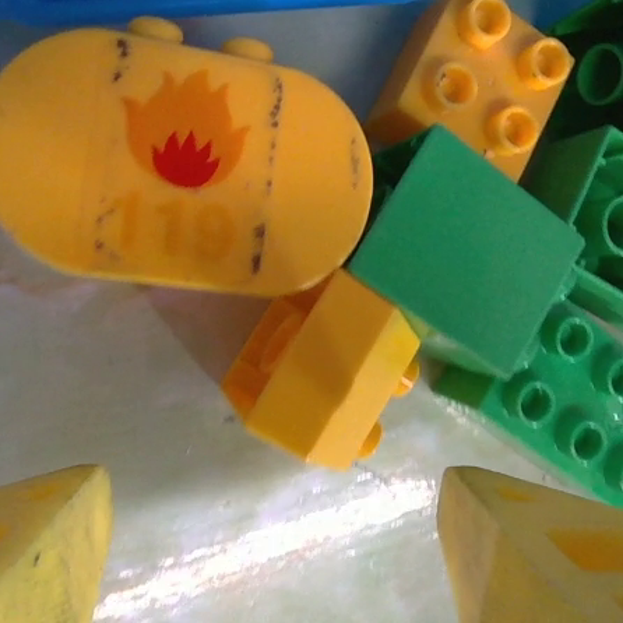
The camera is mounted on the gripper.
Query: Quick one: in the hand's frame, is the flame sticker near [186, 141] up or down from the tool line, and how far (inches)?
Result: The TCP, moving up or down in the tool frame to center on the flame sticker near [186, 141], needs to go 2.0 in up.
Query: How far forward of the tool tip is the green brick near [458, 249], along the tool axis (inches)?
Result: Still 0.9 in.
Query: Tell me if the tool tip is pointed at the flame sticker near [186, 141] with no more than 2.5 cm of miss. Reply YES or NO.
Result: NO
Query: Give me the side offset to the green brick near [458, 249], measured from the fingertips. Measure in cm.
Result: Roughly 3.3 cm right for the green brick near [458, 249].
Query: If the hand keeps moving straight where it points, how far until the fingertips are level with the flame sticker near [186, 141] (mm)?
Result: 18 mm or so.
